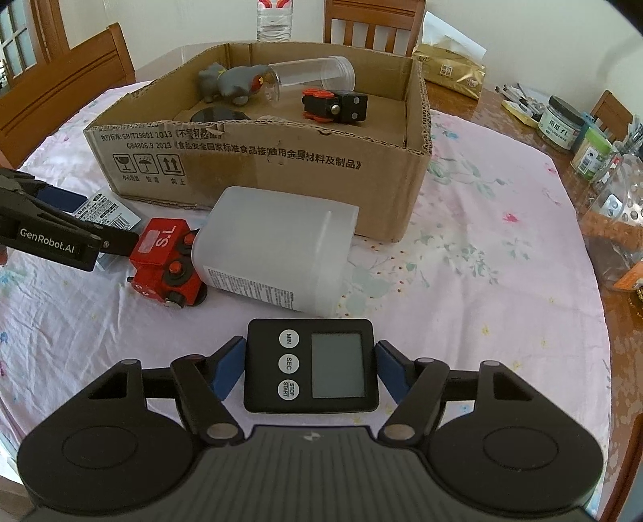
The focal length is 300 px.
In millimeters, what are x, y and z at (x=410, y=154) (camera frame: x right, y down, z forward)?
(50, -61, 137)

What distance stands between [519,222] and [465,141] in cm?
12.7

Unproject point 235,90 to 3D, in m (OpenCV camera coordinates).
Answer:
(-0.078, -0.188, 0.255)

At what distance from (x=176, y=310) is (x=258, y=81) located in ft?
0.80

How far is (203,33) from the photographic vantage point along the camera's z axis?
99.0cm

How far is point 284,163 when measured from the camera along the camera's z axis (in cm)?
16.2

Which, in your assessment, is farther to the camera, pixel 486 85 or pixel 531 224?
pixel 486 85

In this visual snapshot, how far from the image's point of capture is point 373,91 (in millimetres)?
320

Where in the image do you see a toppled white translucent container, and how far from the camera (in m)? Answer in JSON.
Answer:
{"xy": [277, 248], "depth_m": 0.150}

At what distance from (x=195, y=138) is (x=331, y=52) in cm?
24.8

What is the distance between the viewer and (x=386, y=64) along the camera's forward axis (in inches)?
11.25

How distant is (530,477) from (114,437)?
0.271 feet

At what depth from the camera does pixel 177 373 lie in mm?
80

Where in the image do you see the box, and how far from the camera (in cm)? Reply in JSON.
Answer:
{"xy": [261, 168], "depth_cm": 16.8}

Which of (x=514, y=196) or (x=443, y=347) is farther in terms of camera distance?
(x=514, y=196)

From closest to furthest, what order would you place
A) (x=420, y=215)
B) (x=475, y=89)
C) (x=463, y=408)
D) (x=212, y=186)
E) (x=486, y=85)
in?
(x=463, y=408), (x=212, y=186), (x=420, y=215), (x=475, y=89), (x=486, y=85)

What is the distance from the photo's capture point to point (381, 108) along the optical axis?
0.976 ft

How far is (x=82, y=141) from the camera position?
0.28 meters

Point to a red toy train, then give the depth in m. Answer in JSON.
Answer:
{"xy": [164, 257], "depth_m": 0.159}

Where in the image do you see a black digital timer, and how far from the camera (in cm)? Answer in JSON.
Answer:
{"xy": [311, 365], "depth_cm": 13.4}

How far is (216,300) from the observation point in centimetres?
17.6
